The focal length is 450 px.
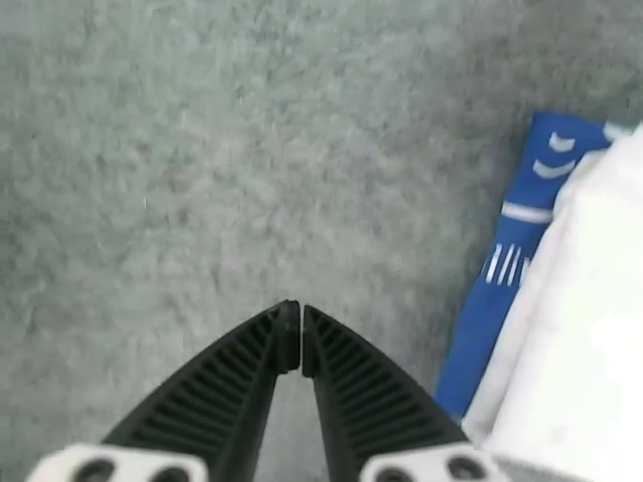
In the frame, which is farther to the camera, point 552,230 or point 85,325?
point 85,325

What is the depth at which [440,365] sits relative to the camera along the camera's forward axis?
26.4 cm

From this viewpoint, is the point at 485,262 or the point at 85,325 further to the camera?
the point at 85,325

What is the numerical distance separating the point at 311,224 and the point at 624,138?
153 millimetres

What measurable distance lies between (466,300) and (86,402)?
0.224 metres

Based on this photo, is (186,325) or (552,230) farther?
(186,325)

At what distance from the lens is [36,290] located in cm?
25.2

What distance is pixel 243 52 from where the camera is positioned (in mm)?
230

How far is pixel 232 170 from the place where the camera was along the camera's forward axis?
241 millimetres

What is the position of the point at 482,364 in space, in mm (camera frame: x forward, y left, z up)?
(227, -76, -61)

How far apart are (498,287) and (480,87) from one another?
0.338 feet

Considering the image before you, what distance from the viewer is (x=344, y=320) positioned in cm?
25.8

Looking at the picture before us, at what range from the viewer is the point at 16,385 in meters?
0.263

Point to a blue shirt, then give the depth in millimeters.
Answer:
(507, 281), 225 millimeters

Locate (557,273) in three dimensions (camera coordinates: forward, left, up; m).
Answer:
(0.209, -0.104, -0.015)

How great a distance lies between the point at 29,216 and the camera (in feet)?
0.802

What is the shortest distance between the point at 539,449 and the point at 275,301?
151 millimetres

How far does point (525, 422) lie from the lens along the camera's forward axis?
0.694 feet
